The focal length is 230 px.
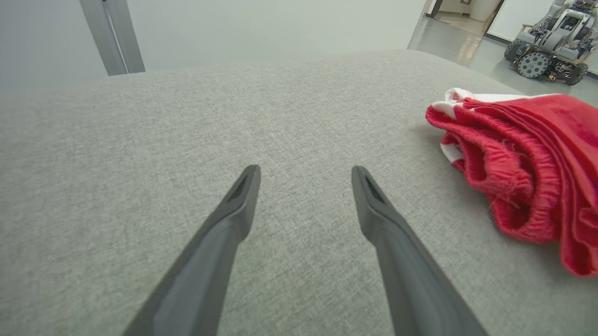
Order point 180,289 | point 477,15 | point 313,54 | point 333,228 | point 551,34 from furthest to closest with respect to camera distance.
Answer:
1. point 477,15
2. point 551,34
3. point 313,54
4. point 333,228
5. point 180,289

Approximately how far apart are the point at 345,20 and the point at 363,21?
0.255 ft

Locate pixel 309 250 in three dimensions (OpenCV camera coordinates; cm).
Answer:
(0.5, 4.7, 11.4)

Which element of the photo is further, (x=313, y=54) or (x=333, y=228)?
(x=313, y=54)

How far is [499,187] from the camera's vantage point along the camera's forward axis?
14.0 centimetres

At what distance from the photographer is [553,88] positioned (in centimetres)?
187.0

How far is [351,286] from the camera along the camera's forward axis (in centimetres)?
10.5

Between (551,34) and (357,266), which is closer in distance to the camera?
(357,266)

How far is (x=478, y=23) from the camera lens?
3317 mm

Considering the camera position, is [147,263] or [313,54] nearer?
[147,263]

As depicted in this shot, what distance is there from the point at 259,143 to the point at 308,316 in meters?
0.11

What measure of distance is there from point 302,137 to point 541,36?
10.174 feet

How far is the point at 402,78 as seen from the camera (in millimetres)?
317

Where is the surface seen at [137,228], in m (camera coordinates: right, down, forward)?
(-0.079, 0.035, 0.108)

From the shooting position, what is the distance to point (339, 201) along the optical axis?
13.9 centimetres

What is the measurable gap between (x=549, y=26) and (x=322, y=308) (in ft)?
10.53

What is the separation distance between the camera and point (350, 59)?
37.1 cm

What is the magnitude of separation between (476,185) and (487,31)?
4.15m

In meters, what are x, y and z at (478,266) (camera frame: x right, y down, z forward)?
(0.100, 0.061, 0.124)

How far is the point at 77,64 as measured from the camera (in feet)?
1.41

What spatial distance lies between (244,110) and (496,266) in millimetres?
206

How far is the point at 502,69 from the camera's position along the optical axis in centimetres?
206.7

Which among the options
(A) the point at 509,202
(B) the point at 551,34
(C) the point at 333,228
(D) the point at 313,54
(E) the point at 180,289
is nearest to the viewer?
(E) the point at 180,289
